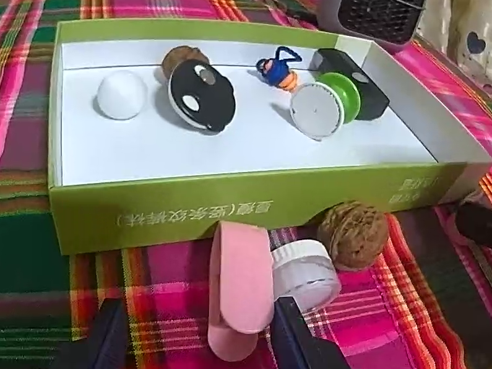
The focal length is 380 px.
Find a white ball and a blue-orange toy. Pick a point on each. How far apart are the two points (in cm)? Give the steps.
White ball: at (120, 98), depth ≈ 18.5 cm
Blue-orange toy: at (275, 70), depth ≈ 23.5 cm
Offset in the image plane ≈ 9.7 cm
Depth offset = 23.5 − 18.5 = 5.0 cm
Total distance = √(offset in the image plane² + depth offset²) = √(9.7² + 5.0²) = 10.9 cm
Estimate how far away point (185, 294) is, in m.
0.138
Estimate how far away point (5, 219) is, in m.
0.146
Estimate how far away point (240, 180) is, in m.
0.130
